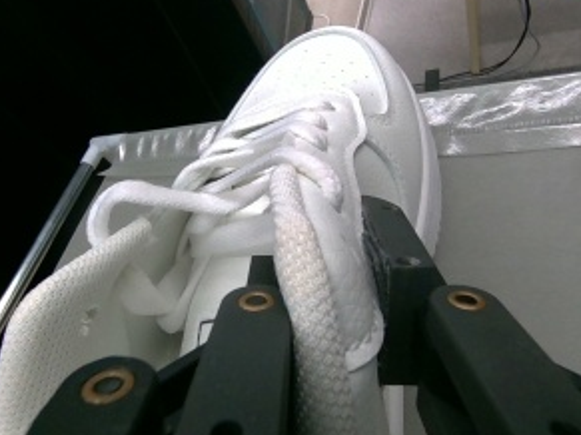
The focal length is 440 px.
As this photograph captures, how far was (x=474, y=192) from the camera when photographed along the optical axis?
19.4 centimetres

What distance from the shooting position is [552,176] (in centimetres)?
18.3

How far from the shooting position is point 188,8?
1.101 meters

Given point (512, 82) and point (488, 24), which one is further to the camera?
point (488, 24)

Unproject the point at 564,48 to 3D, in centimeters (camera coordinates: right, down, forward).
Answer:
(81.4, -50.3, 125.4)

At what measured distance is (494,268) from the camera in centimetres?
17.3

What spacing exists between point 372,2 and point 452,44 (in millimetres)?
494

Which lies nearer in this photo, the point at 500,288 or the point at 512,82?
the point at 500,288

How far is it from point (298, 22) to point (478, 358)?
73.06 inches

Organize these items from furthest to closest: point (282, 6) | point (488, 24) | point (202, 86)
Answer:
point (282, 6) > point (488, 24) > point (202, 86)

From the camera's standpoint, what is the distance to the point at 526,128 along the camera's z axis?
0.644 ft

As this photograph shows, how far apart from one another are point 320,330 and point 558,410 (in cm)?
3.6

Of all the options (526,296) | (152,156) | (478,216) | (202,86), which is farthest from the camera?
(202,86)

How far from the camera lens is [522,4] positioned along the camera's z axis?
1.277 m

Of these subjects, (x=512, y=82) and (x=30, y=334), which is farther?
(x=512, y=82)

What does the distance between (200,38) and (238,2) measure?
0.147m

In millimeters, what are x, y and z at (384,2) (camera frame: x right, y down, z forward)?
(385, -884, 1753)

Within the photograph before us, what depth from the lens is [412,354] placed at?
0.080 meters

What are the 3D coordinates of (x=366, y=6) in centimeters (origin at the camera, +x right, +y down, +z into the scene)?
(31.8, -88.6, 179.3)

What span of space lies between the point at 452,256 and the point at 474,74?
136.7 cm

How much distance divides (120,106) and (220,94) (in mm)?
279

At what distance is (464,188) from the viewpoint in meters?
0.197

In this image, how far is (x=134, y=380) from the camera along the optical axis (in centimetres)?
6.1
